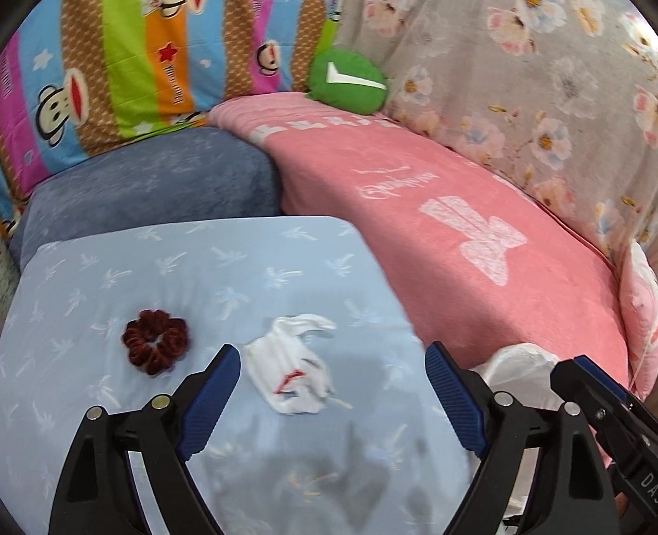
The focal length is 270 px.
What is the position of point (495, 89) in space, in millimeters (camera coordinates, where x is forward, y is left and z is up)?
(639, -574, 624)

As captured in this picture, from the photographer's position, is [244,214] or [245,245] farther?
[244,214]

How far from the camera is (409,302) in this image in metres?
0.469

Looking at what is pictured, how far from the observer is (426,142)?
2.828 feet

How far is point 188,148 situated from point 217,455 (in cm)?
75.7

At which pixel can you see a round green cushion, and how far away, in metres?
[349, 82], 0.925 metres

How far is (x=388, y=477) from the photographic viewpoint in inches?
7.88

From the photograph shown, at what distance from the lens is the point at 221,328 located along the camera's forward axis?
0.288 m

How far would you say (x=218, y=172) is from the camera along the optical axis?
586mm

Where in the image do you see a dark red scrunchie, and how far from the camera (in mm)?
(156,345), 244 mm

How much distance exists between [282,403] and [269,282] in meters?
0.163

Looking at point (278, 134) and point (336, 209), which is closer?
point (336, 209)

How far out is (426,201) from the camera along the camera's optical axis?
51.2 centimetres

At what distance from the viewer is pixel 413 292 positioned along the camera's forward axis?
45.7cm

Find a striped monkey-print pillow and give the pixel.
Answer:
(110, 67)

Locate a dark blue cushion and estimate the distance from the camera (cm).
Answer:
[154,184], 49.0 cm

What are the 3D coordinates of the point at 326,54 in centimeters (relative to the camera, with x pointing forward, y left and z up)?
(88.8, 1.7, 92.5)

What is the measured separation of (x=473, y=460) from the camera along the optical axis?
0.210m

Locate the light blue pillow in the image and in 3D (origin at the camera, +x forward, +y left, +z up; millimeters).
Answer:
(197, 267), at (341, 183, 1)

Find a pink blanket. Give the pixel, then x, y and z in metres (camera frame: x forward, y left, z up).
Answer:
[458,215], at (0.506, -0.270, 0.111)

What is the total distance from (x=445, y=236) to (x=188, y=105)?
34.61 inches

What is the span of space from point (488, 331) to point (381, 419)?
243 mm

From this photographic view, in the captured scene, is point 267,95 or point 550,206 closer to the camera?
point 550,206
